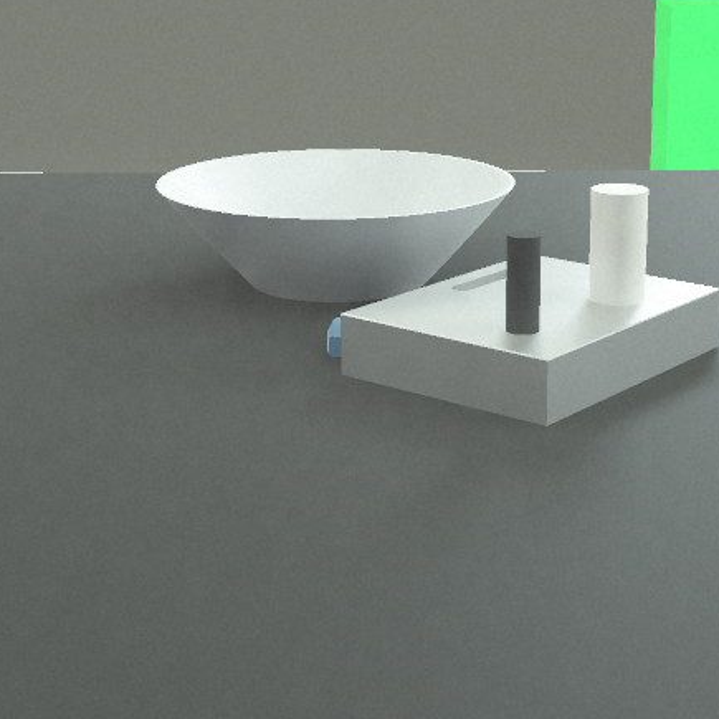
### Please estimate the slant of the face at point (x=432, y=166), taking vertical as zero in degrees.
40

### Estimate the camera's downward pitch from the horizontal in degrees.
17

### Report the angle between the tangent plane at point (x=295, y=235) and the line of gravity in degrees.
40

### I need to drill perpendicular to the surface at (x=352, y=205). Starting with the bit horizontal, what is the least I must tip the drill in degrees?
41

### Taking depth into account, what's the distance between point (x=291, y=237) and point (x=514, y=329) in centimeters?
12.0

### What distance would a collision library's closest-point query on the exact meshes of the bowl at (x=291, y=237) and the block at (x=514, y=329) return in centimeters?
2.4

